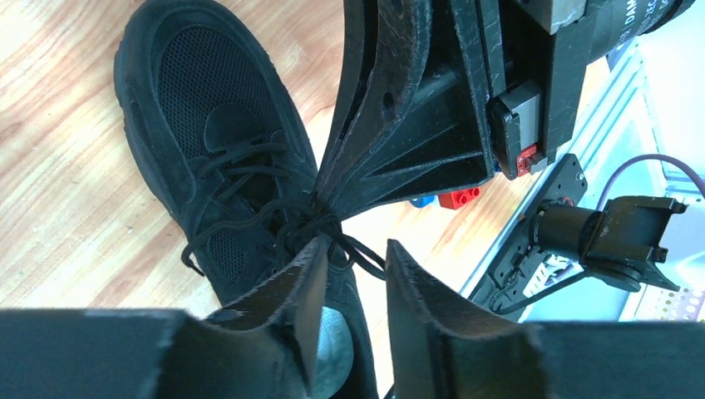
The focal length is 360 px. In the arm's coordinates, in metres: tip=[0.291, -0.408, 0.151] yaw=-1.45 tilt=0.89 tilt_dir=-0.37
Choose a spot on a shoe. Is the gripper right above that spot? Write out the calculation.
Shoe: pixel (219, 143)
Spot straight below the gripper: (262, 203)
Offset right in the image: about -0.042 m
Offset up in the image: about 0.041 m
Image right, in the arm's axes = (cos(yaw), sin(yaw)) = (cos(-1.45), sin(-1.45)) = (0.121, -0.993)
Image up, in the arm's axes = (-sin(yaw), cos(yaw)) = (0.993, 0.121)
Move = offset right * image right + offset up * image up = -0.042 * (0.121, -0.993) + 0.041 * (0.993, 0.121) = (0.036, 0.047) m
Target = tip + move = (0.291, -0.408) + (0.036, 0.047) = (0.327, -0.361) m
Length of the move = sqrt(0.036^2 + 0.047^2) = 0.059 m
Lined up (within 0.02 m)? 0.059 >= 0.02, so no
